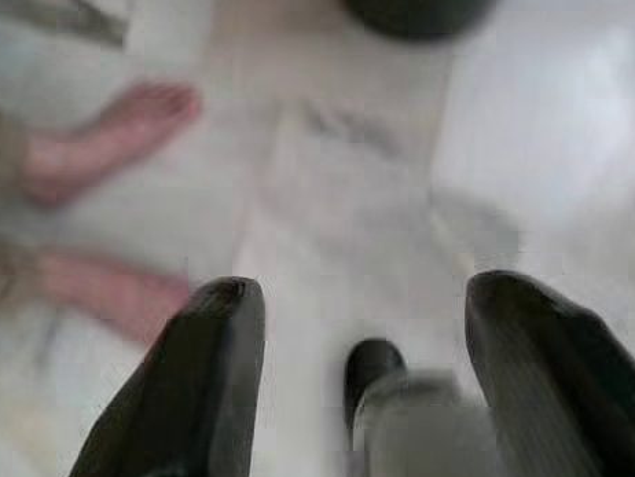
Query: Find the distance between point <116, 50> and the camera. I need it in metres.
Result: The camera is 0.814m from point <116, 50>.
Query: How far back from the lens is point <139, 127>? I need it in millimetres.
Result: About 730mm from the camera.
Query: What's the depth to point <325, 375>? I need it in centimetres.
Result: The camera is 64.8cm from point <325, 375>.
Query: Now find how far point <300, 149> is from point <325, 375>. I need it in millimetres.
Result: 286mm
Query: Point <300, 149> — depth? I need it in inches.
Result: Roughly 28.4in from the viewpoint.
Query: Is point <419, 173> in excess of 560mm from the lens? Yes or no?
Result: yes
